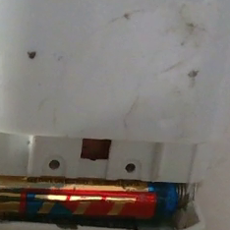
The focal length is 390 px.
Give me the depth of point (150, 123). Answer in cm. Digits only.
7.6
Give me the direct distance from the white plastic remote control @ (101, 25) to point (35, 77). Answer in cm. Digits only.
1.5
Distance of point (150, 123) relative to point (56, 164), in cm? Digits only.
2.0
how far apart point (213, 47) and point (11, 46)
Answer in cm. Digits only.
3.7
From this vantage point, how far off is the white plastic remote control @ (101, 25), in cm? Digits only.
6.8
